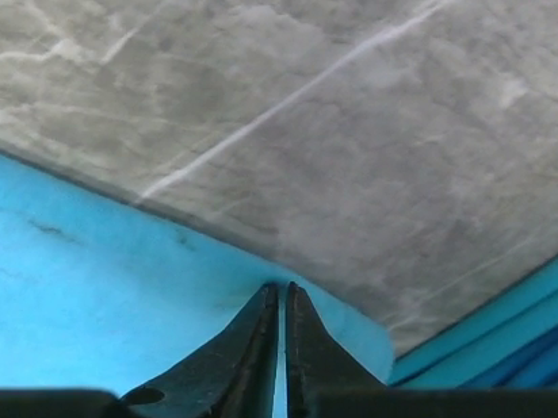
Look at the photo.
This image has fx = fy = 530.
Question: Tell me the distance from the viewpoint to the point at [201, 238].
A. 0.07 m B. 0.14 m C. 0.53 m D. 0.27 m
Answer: B. 0.14 m

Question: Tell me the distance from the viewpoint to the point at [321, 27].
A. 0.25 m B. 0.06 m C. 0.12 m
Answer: C. 0.12 m

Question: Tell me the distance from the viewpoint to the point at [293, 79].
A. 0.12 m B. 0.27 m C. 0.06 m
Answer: A. 0.12 m

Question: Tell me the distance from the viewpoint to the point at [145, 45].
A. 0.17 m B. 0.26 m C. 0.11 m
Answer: C. 0.11 m

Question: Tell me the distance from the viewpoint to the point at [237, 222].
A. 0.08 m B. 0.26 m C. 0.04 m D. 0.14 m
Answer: D. 0.14 m

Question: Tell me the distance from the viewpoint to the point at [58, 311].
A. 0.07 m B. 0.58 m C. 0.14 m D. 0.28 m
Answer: C. 0.14 m

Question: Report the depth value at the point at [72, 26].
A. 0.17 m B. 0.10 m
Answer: B. 0.10 m

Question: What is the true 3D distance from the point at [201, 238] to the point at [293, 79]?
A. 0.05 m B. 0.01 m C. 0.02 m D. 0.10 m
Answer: A. 0.05 m

